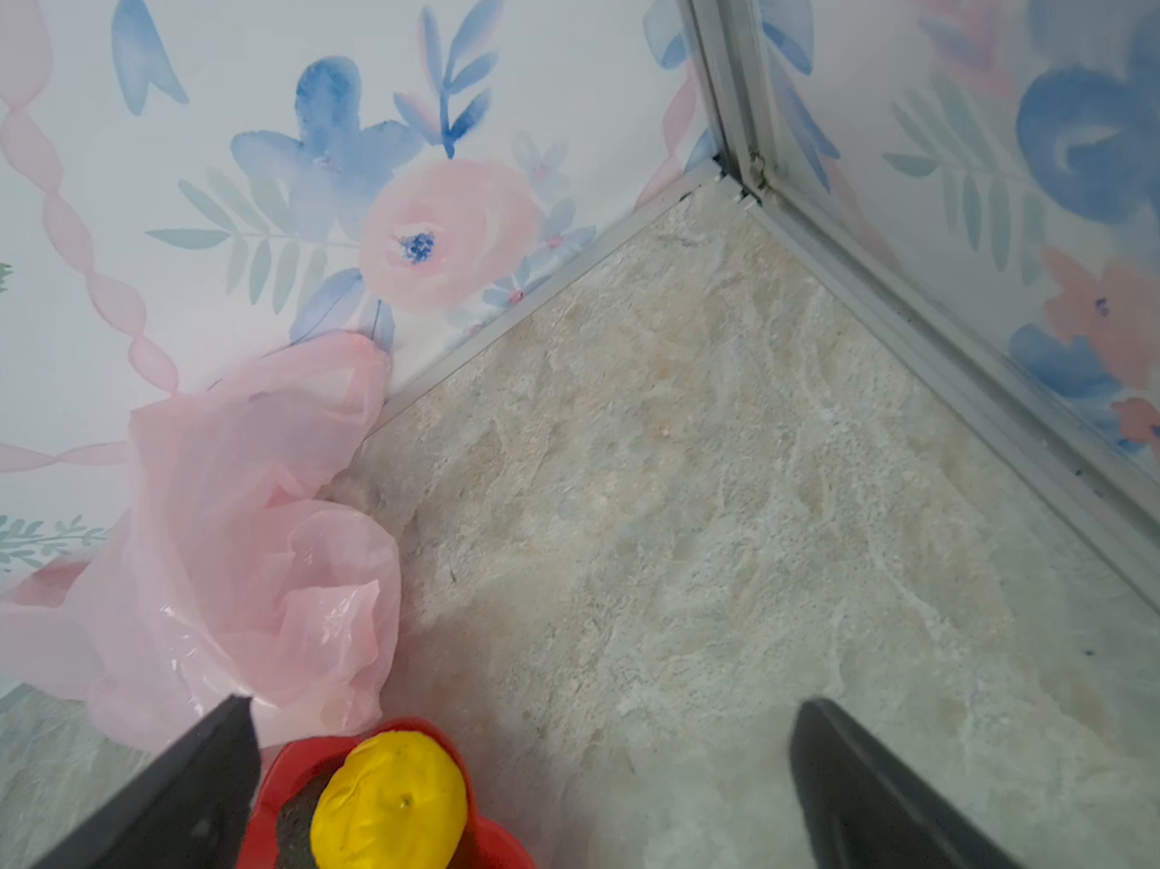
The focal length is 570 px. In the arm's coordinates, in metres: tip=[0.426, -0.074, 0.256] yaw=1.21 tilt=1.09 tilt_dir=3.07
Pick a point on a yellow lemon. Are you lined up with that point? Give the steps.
Yellow lemon: at (392, 812)
Spot straight below the gripper: (757, 762)
Offset right in the image ≈ -0.149 m
Offset up in the image ≈ -0.017 m
Image right, in the arm's axes = (cos(yaw), sin(yaw)) = (cos(1.21), sin(1.21)) = (0.353, 0.936)
Image up, in the arm's axes = (-sin(yaw), cos(yaw)) = (-0.936, 0.353)
Move = offset right × image right + offset up × image up = -0.149 × (0.353, 0.936) + (-0.017) × (-0.936, 0.353) = (-0.037, -0.145) m
Target = tip + move = (0.426, -0.074) + (-0.037, -0.145) = (0.389, -0.219) m
Distance to move = √((-0.037)² + (-0.145)²) = 0.150 m
Lined up (within 0.02 m)? 0.150 ≥ 0.02, so no
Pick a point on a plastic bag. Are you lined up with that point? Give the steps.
Plastic bag: at (241, 584)
Spot straight below the gripper: (757, 762)
Offset right in the image ≈ -0.268 m
Offset up in the image ≈ 0.092 m
Image right, in the arm's axes = (cos(yaw), sin(yaw)) = (cos(1.21), sin(1.21)) = (0.353, 0.936)
Image up, in the arm's axes = (-sin(yaw), cos(yaw)) = (-0.936, 0.353)
Move = offset right × image right + offset up × image up = -0.268 × (0.353, 0.936) + 0.092 × (-0.936, 0.353) = (-0.181, -0.218) m
Target = tip + move = (0.426, -0.074) + (-0.181, -0.218) = (0.245, -0.292) m
Distance to move = √((-0.181)² + (-0.218)²) = 0.283 m
Lined up (within 0.02 m)? 0.283 ≥ 0.02, so no
